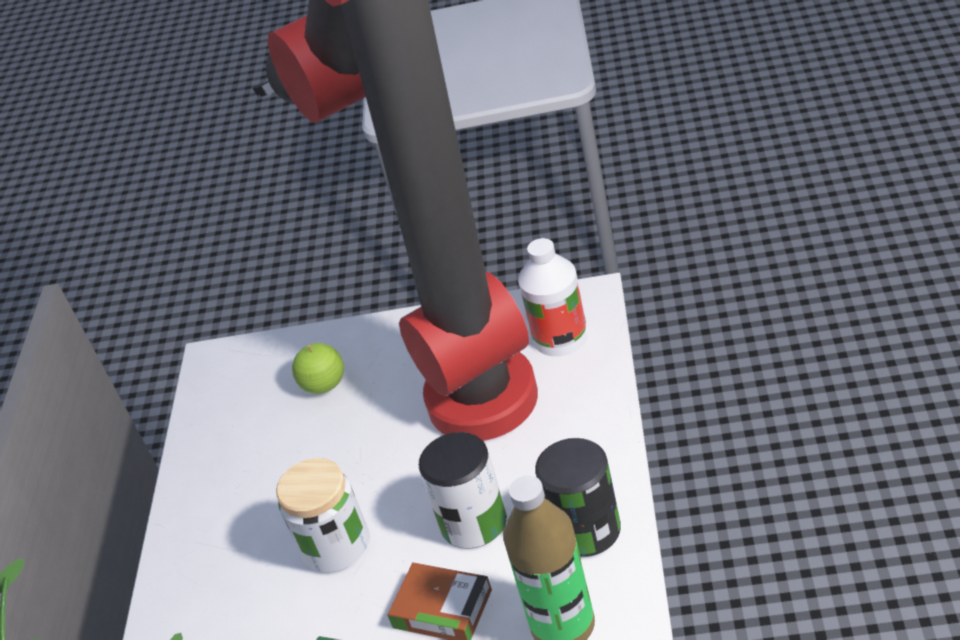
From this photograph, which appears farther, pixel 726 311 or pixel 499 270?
pixel 499 270

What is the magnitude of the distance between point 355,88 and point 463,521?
0.458 m

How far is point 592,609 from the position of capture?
133.5cm

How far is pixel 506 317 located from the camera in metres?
1.495

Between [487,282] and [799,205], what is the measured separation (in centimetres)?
152.8

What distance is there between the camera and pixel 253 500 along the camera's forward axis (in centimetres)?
156.3

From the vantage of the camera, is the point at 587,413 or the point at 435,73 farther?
the point at 587,413

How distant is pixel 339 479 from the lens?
4.631ft

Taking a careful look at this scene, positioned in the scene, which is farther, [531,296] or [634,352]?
[634,352]

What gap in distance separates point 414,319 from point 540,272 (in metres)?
0.170

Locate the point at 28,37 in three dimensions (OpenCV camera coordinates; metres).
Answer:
(-1.372, -0.858, 4.134)

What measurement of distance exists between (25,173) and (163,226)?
0.553 m

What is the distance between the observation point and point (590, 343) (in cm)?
164.1

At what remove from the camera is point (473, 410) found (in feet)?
5.078

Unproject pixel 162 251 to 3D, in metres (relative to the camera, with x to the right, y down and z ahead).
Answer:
(-0.740, -0.160, 3.172)

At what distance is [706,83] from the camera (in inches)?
127.08

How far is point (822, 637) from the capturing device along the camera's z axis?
81.81 inches
